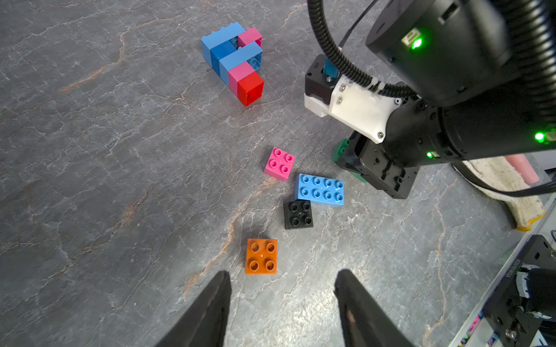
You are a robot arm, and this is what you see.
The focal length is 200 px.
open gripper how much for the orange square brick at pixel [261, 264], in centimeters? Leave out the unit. 3.1
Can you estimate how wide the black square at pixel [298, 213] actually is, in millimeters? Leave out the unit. 35
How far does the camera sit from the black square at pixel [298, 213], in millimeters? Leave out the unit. 243
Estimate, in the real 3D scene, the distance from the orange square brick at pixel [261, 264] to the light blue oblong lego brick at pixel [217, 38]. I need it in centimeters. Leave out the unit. 28.1
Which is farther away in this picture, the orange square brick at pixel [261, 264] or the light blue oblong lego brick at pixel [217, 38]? light blue oblong lego brick
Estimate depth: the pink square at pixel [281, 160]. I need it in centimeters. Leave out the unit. 25.6
